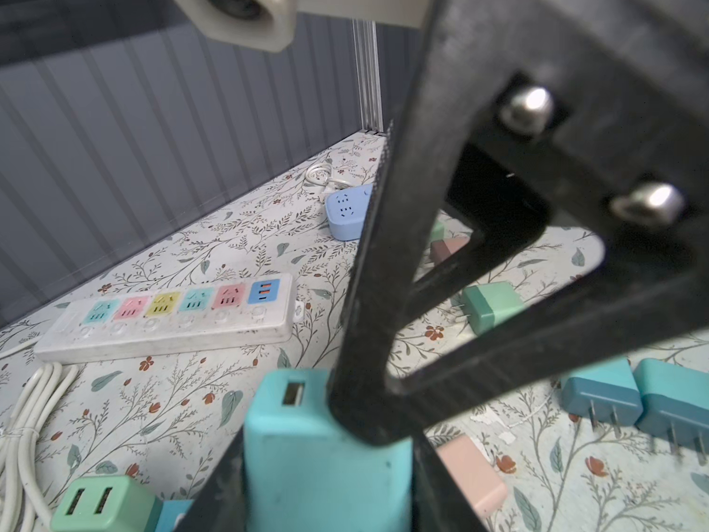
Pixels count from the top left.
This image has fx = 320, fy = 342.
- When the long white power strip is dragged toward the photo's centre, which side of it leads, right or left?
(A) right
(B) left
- A
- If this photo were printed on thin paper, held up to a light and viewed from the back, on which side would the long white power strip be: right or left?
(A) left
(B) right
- B
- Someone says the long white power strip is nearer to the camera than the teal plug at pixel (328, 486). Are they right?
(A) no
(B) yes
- A
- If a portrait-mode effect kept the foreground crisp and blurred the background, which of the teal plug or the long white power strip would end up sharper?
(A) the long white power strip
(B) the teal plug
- B
